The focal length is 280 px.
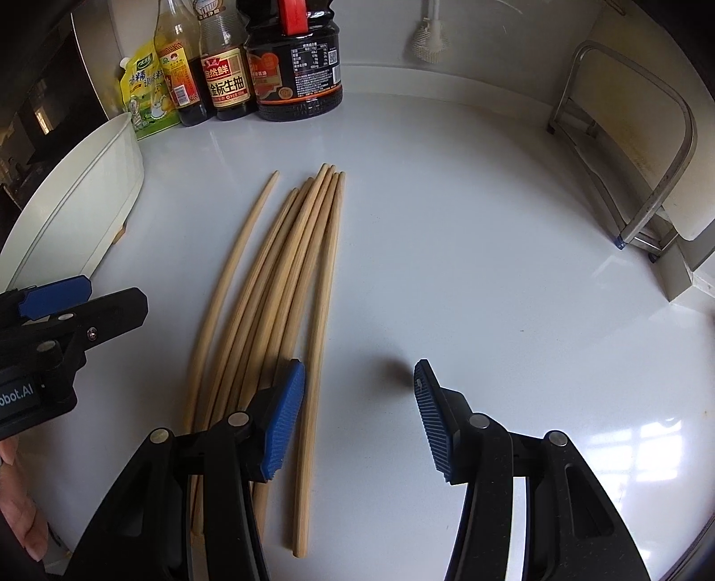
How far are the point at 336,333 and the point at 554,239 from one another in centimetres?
17.6

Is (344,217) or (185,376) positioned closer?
(185,376)

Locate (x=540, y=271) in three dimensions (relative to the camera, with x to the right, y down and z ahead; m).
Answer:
(0.121, -0.023, 0.155)

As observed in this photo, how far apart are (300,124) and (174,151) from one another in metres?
0.165

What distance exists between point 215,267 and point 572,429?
23.8 centimetres

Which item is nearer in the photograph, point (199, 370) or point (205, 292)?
point (199, 370)

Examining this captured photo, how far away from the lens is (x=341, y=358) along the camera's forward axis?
0.132 meters

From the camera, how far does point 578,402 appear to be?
4.55 inches

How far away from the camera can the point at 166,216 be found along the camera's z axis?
0.185 meters

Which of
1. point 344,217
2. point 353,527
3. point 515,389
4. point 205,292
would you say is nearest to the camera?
point 353,527

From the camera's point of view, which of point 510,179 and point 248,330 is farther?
point 510,179

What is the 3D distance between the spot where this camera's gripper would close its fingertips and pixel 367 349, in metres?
0.016

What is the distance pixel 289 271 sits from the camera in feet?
0.484

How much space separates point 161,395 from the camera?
121 millimetres

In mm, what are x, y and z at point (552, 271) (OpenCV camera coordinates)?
(133, -23, 155)

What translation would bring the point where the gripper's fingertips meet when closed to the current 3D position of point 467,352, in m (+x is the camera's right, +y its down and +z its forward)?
(0.055, -0.012, 0.003)

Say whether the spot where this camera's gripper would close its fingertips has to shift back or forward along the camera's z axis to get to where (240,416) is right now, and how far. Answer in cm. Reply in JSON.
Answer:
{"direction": "back", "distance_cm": 5.2}

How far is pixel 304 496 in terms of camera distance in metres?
0.099

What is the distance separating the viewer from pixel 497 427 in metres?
0.071

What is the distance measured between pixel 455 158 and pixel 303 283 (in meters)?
0.176

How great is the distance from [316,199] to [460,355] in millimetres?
132

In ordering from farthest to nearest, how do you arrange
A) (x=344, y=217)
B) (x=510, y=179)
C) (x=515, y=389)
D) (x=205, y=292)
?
(x=510, y=179) > (x=344, y=217) > (x=205, y=292) > (x=515, y=389)

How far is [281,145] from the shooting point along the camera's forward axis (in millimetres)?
220

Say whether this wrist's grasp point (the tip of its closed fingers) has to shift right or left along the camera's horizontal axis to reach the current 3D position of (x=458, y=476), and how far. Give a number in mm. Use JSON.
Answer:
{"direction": "right", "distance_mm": 27}

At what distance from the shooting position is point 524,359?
12.9 centimetres

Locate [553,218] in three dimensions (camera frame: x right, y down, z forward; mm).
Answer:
(161, -71, 178)
